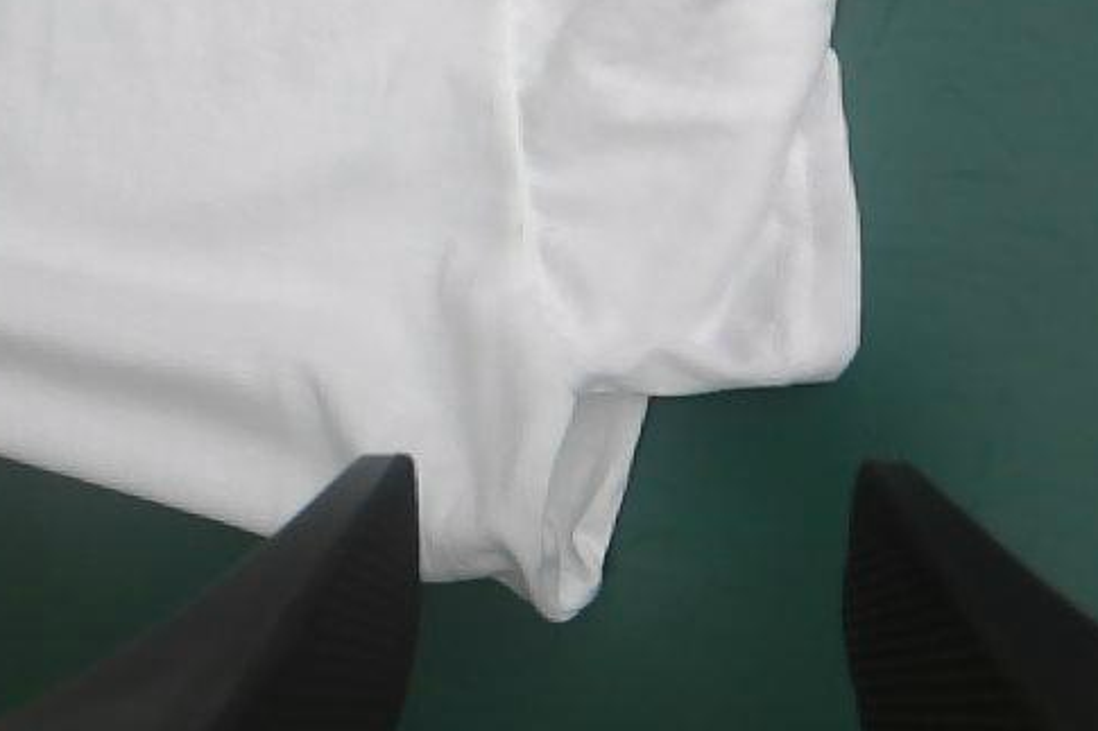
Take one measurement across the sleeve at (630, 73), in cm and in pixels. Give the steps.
Actual size: about 8.3 cm
Endpoints: (515, 73), (836, 73)
Apparent size = 836 - 515 = 321 px
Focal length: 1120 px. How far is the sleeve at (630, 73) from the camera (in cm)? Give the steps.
Depth = focal length * actual size / apparent size = 1120 * 8.3 / 321 = 29.0 cm
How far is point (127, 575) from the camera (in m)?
0.308
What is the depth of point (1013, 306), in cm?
27.6
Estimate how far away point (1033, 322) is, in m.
0.275
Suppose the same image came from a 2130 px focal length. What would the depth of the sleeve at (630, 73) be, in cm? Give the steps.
Depth = focal length * actual size / apparent size = 2130 * 8.3 / 321 = 55.1 cm
